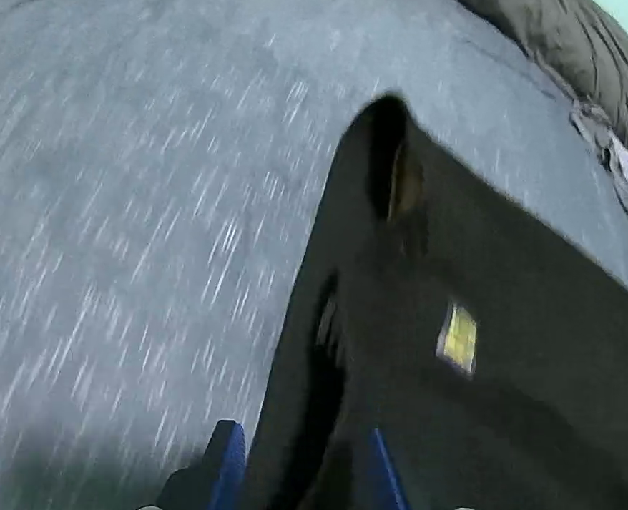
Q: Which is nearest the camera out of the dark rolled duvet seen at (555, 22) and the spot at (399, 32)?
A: I'd say the spot at (399, 32).
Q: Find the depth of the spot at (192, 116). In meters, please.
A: Looks like 0.250 meters.
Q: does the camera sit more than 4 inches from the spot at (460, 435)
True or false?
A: true
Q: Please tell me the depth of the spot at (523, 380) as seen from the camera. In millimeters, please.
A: Roughly 249 millimeters from the viewpoint.
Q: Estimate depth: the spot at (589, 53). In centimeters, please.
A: Approximately 68.3 centimeters.
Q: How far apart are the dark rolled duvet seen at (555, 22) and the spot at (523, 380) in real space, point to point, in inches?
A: About 29.3 inches apart.
